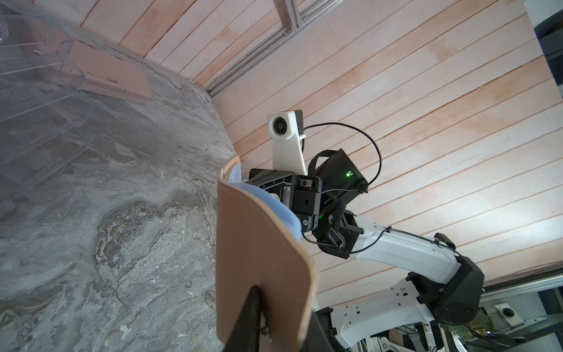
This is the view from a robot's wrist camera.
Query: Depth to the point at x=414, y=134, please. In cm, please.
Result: 65.1 cm.
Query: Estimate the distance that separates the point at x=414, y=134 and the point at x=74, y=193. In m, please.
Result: 0.831 m.
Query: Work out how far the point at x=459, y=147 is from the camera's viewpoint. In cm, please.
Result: 62.9 cm.
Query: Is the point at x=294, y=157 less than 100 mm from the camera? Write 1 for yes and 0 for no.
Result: 0
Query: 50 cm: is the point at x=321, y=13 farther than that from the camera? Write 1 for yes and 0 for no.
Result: 1
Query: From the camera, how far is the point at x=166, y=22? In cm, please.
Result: 45.0 cm.
